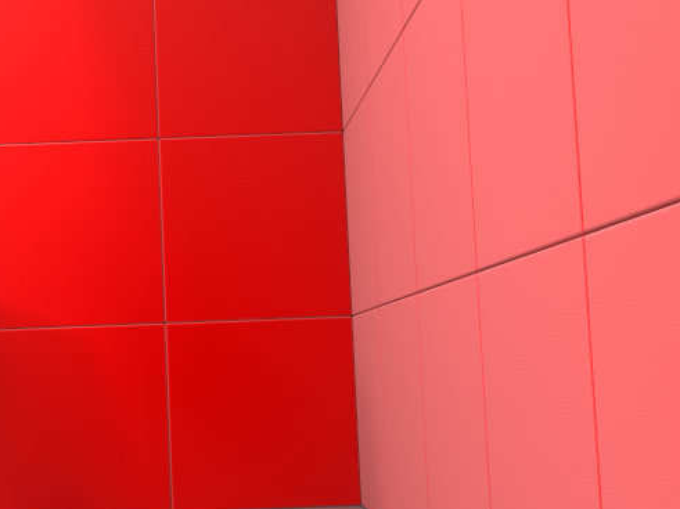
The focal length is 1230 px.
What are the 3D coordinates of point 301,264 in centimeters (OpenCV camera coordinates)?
(-11, 3, 330)

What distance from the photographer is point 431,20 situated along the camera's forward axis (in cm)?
208

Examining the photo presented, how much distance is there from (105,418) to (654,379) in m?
2.27

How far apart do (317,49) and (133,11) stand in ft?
1.68

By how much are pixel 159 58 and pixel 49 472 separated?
45.3 inches

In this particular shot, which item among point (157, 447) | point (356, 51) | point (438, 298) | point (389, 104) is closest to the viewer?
point (438, 298)

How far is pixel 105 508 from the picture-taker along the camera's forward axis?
3180 millimetres

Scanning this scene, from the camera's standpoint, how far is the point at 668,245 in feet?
3.58

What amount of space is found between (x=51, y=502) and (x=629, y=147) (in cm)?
236

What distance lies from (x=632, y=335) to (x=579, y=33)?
328 millimetres

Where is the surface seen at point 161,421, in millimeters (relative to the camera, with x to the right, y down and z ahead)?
(-472, 442, 3217)

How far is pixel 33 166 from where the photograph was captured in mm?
3243

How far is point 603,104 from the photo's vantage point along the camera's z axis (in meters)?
1.24

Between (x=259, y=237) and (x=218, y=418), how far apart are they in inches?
19.5

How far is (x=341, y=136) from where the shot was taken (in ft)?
11.0

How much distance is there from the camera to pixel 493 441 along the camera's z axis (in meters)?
1.75

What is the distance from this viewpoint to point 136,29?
3.31m

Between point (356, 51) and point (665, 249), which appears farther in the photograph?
point (356, 51)

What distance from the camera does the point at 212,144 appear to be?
130 inches

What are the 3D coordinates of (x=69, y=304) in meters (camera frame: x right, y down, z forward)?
(-0.72, 0.13, 3.22)

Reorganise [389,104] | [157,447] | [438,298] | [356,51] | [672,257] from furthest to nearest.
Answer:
[157,447] > [356,51] > [389,104] > [438,298] > [672,257]

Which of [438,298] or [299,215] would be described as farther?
[299,215]

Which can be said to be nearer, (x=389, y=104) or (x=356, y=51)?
(x=389, y=104)
